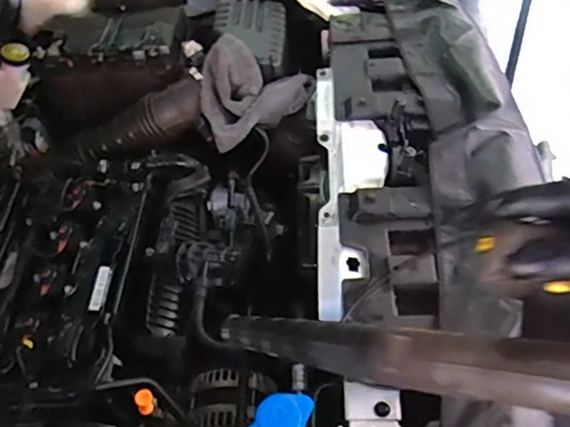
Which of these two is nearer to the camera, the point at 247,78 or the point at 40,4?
the point at 247,78

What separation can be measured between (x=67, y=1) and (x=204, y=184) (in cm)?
59.6

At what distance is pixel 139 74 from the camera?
3.695ft

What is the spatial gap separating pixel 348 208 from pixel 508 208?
1.566 ft

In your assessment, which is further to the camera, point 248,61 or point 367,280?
point 248,61

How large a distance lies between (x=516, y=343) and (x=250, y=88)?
76.0cm

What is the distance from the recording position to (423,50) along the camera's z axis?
104.3cm

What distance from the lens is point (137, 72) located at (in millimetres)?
1123

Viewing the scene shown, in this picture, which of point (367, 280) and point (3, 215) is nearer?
point (367, 280)

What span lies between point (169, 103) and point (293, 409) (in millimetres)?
655

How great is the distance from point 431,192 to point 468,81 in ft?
0.863

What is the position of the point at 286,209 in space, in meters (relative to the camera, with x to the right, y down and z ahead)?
(0.003, -0.008, 1.083)

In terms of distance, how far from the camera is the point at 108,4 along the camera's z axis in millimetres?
1249

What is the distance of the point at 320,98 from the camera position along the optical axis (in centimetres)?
107.2

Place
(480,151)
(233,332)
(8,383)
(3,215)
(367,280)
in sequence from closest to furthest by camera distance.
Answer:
1. (233,332)
2. (367,280)
3. (480,151)
4. (8,383)
5. (3,215)

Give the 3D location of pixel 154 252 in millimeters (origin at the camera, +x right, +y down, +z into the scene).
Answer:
(-200, 60, 885)

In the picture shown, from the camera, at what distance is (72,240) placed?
0.911m

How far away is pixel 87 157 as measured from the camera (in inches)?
44.34

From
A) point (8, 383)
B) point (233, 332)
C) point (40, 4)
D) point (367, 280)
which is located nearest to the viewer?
point (233, 332)

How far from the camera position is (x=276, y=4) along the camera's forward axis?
1.224 meters

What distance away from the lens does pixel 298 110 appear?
1.076 metres

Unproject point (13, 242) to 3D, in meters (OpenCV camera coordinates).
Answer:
(-0.471, 0.050, 1.000)

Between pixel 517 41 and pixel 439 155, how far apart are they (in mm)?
1056
